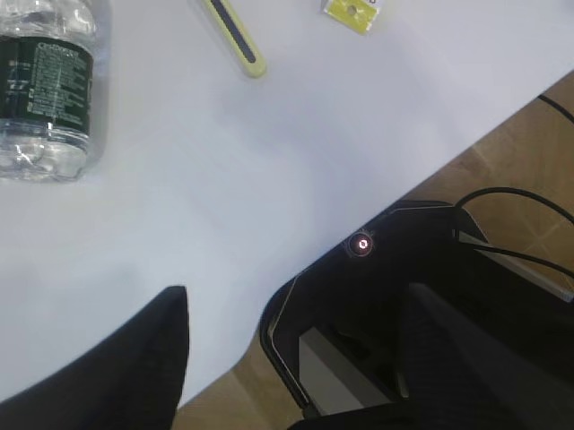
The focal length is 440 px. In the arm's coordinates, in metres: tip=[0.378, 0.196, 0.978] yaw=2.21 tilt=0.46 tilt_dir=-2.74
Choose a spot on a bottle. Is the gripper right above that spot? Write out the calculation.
Bottle: pixel (47, 35)
Going straight down, the gripper lands at: (259, 266)
Error right in the picture: about -0.133 m
Error up in the picture: about 0.143 m
Picture right, in the arm's axes = (cos(yaw), sin(yaw)) = (cos(2.21), sin(2.21)) = (-0.597, 0.803)
Picture up, in the arm's axes = (-sin(yaw), cos(yaw)) = (-0.803, -0.597)
Move = error right * picture right + error up * picture up = -0.133 * (-0.597, 0.803) + 0.143 * (-0.803, -0.597) = (-0.035, -0.192) m
Goal = tip + move = (0.378, 0.196) + (-0.035, -0.192) = (0.343, 0.004) m
Distance to move = sqrt((-0.035)^2 + (-0.192)^2) = 0.195 m
Lined up (within 0.02 m)? 0.195 >= 0.02, so no
